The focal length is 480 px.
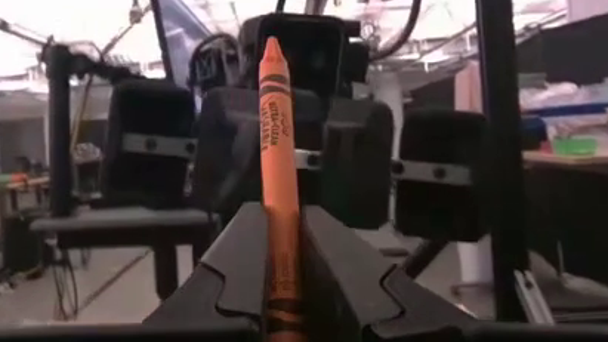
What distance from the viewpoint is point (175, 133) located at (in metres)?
0.237

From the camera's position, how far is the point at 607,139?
202.9 centimetres

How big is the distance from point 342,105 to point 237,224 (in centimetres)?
14.8

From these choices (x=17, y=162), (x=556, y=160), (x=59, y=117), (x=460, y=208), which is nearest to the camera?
(x=460, y=208)

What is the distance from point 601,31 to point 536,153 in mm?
1268

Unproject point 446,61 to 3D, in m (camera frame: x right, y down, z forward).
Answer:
(1.258, -0.993, 4.462)

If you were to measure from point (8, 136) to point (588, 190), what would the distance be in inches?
187.99

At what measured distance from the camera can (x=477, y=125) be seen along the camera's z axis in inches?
9.41

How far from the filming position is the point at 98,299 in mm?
3303

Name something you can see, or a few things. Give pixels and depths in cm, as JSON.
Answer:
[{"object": "orange crayon", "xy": [275, 191], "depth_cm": 10.5}]

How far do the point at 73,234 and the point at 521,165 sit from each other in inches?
34.02

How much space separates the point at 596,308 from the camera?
2.488 ft

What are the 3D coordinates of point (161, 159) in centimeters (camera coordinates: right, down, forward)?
(-7.1, -0.6, 23.2)

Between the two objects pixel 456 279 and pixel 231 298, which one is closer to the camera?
pixel 231 298

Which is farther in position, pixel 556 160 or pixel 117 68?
pixel 556 160

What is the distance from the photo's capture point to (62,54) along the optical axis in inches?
40.37

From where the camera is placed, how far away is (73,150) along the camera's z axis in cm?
104.5

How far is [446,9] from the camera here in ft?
14.203
